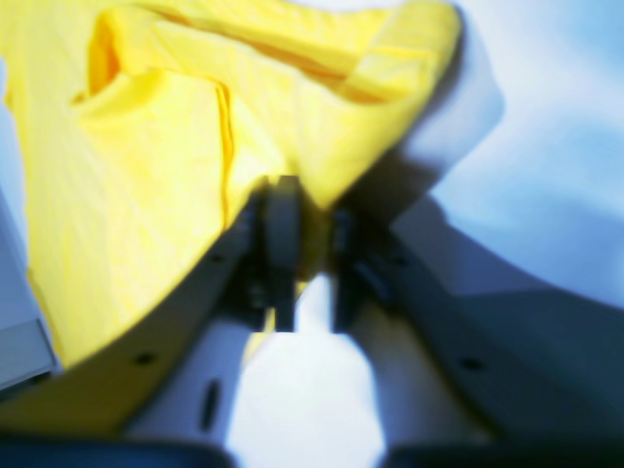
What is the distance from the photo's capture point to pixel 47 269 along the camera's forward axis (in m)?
0.464

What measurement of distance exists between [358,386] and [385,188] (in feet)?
0.255

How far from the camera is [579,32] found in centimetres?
7.1

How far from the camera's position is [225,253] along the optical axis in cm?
8.4

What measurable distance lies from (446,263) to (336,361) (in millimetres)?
64

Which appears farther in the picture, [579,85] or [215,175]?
[215,175]

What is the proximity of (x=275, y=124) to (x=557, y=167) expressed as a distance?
81 mm

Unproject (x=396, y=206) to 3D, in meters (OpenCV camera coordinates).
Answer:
(0.025, -0.008, 0.105)

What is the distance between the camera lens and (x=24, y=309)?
0.690 meters

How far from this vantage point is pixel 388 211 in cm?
10.6

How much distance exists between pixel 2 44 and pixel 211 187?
40.0 cm

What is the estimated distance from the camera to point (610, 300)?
77 millimetres

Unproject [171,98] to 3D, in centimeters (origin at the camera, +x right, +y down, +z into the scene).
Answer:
(-6.3, -6.1, 15.9)

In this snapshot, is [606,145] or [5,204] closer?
[606,145]

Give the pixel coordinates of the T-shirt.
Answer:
[136, 162]

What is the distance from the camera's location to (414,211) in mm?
103

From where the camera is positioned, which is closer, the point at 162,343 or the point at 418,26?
the point at 162,343

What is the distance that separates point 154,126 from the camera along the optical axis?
6.72 inches
